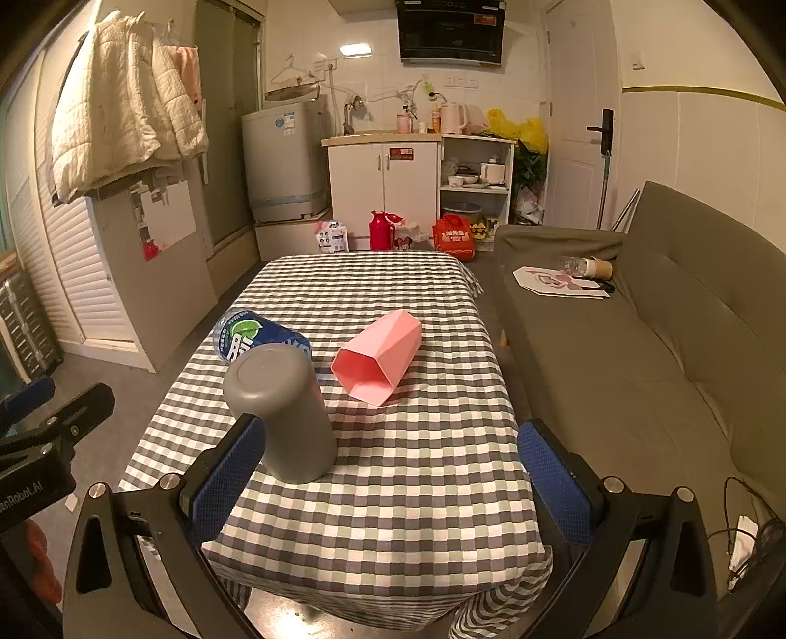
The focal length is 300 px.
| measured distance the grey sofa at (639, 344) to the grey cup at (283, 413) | 35.7in |
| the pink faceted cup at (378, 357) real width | 2.3in |
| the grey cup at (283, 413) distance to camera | 6.9in |
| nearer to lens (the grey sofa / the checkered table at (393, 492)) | The checkered table |
